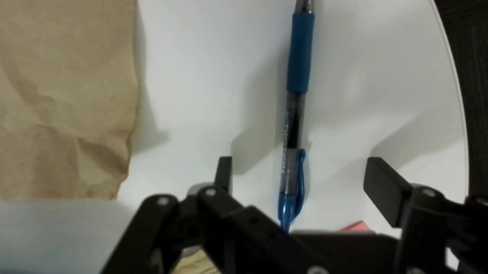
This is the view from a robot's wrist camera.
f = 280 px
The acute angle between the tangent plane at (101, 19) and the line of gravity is 87 degrees.
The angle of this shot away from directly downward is 16 degrees.
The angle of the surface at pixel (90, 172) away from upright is 60 degrees.
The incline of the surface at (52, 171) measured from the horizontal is 31 degrees.
